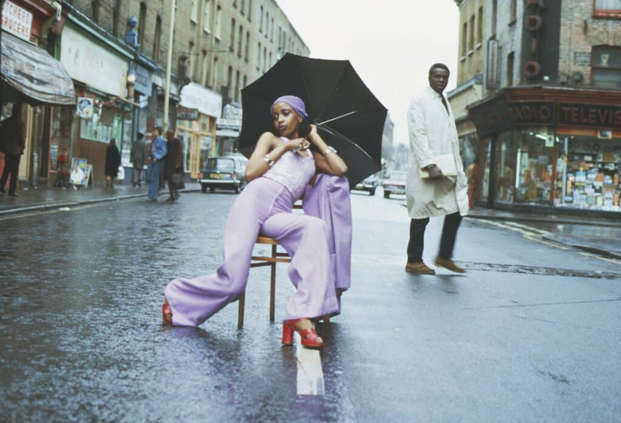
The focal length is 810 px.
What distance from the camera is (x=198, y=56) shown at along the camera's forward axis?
4459cm

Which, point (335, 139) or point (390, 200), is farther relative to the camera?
point (390, 200)

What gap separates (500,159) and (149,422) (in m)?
29.3

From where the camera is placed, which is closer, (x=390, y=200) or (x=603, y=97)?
(x=603, y=97)

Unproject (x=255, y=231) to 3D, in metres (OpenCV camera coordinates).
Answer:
(-0.32, 0.12, 4.75)

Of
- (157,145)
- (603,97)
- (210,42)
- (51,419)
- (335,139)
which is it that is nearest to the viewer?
(51,419)

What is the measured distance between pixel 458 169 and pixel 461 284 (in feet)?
4.39

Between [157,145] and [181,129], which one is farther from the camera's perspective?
[181,129]

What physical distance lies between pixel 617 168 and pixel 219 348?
26.2m

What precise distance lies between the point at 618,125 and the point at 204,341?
2612cm

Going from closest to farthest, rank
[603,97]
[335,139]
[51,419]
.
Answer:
1. [51,419]
2. [335,139]
3. [603,97]

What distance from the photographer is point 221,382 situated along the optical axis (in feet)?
12.2

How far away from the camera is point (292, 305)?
4.52m

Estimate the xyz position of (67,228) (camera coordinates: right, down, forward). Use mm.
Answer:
(-3479, 247, 11641)

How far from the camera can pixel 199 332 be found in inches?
189

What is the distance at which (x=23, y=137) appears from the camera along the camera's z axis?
18.0 metres

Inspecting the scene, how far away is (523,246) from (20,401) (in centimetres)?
1128

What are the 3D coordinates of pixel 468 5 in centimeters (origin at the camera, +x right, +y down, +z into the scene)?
(760, -990, 3919)

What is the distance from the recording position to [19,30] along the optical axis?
20.9 metres

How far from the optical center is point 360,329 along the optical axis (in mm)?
5332

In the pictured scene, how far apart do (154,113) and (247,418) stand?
1420 inches

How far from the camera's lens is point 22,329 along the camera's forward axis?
462 cm

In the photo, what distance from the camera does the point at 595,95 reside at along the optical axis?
2748 cm
